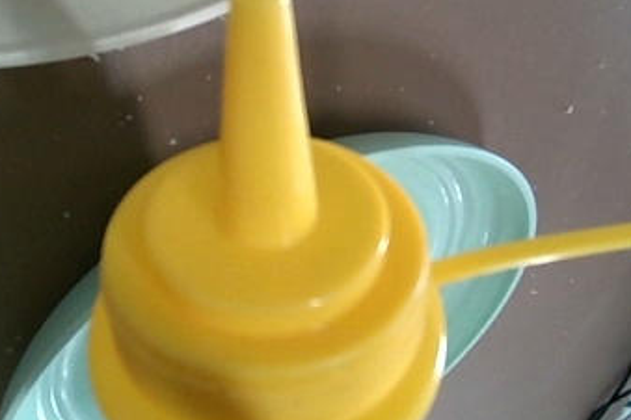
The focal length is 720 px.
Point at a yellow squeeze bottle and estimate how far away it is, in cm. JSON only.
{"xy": [268, 331], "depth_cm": 9.7}
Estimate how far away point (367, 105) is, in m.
0.214
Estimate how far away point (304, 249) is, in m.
0.102
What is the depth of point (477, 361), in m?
0.430
